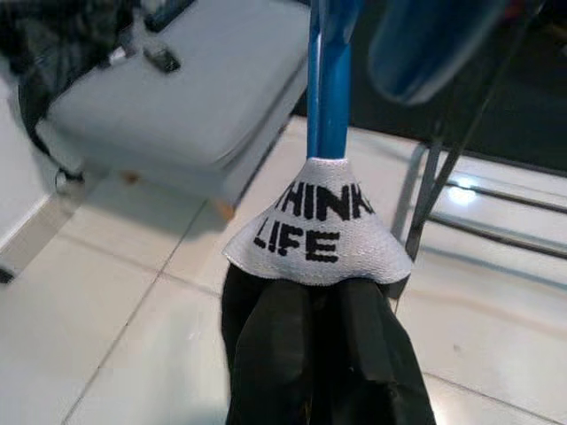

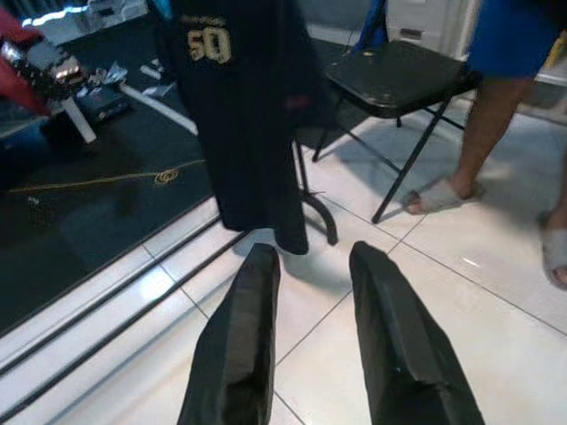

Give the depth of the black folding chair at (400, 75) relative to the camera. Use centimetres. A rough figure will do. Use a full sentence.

Seen from the camera, the black folding chair at (400, 75) lies at a depth of 95 cm.

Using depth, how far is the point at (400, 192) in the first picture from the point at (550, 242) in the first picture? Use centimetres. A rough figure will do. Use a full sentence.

A straight line from the point at (400, 192) in the first picture to the point at (550, 242) in the first picture would be 34 cm long.

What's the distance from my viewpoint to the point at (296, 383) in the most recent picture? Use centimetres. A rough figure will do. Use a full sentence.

The camera's distance to the point at (296, 383) in the most recent picture comes out to 81 cm.

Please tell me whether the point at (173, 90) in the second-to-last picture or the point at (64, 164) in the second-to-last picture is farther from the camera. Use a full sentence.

Of the point at (173, 90) in the second-to-last picture and the point at (64, 164) in the second-to-last picture, the one farther from the camera is the point at (64, 164) in the second-to-last picture.

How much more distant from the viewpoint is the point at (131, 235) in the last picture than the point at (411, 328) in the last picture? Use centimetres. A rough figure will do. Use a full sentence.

The point at (131, 235) in the last picture is farther from the camera than the point at (411, 328) in the last picture by 111 cm.

